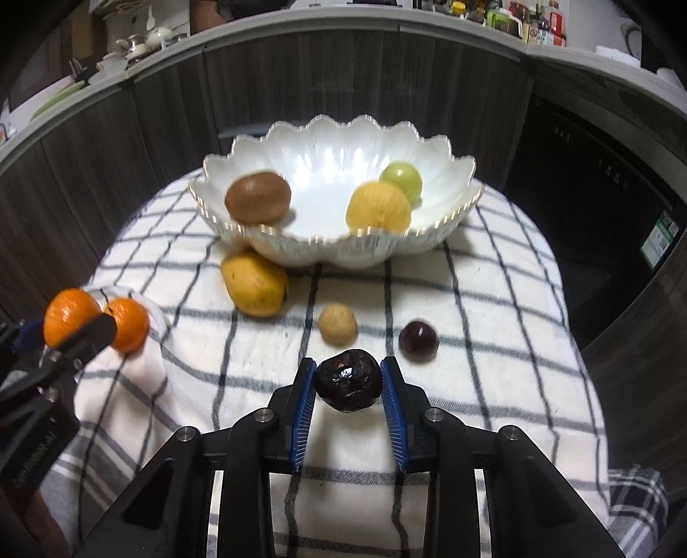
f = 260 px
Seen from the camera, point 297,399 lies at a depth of 0.082 m.
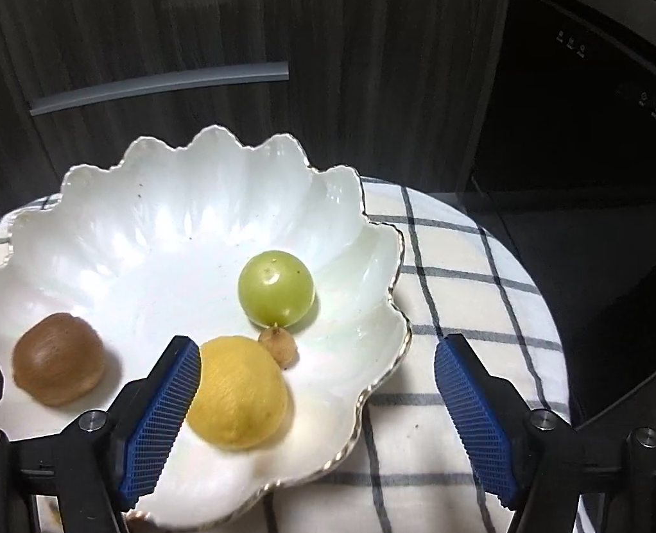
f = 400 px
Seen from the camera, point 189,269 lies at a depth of 0.291 m.
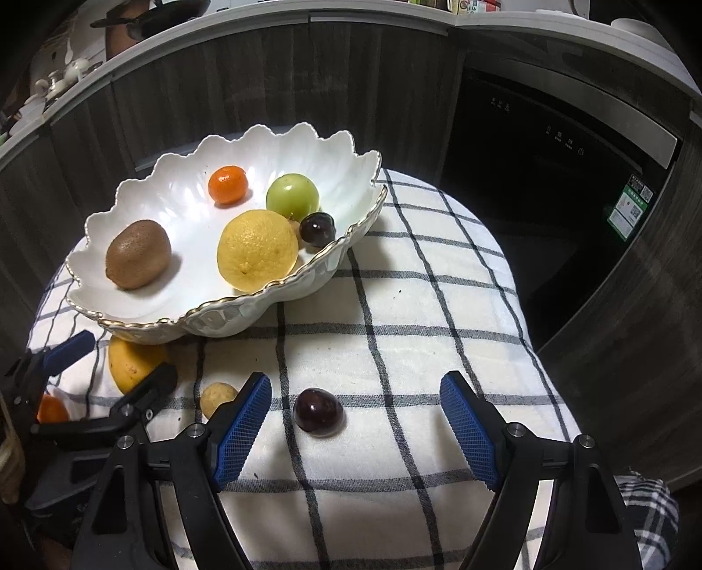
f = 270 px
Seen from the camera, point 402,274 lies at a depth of 0.219 m.
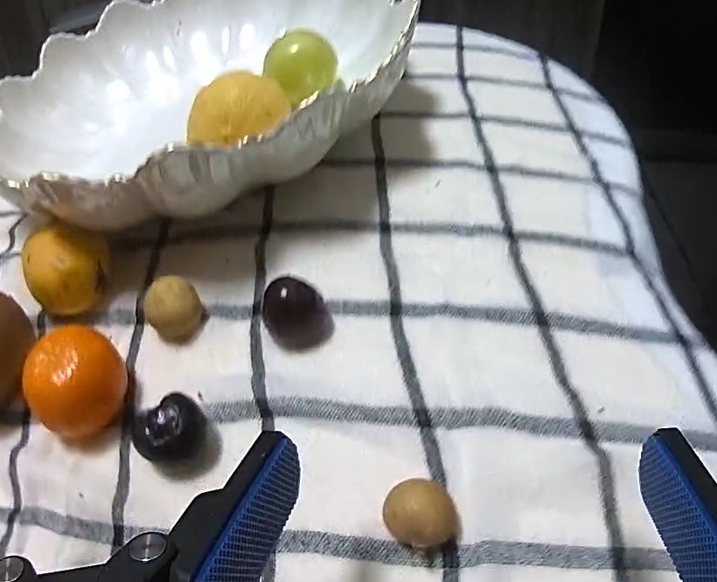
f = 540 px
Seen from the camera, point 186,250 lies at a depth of 0.272 m.
